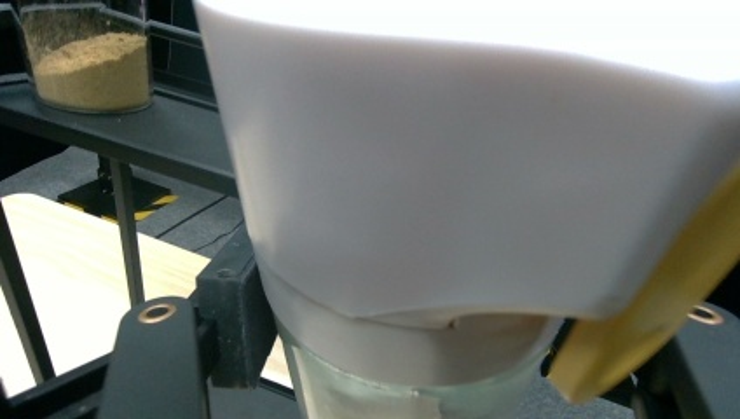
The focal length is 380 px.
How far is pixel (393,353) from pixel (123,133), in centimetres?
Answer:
21.5
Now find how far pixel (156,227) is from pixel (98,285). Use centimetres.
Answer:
126.3
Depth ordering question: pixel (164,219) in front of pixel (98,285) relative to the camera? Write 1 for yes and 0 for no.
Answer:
0
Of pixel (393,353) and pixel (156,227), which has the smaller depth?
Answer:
pixel (393,353)
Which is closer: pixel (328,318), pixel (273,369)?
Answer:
pixel (328,318)
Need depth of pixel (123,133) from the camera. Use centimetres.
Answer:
21.1
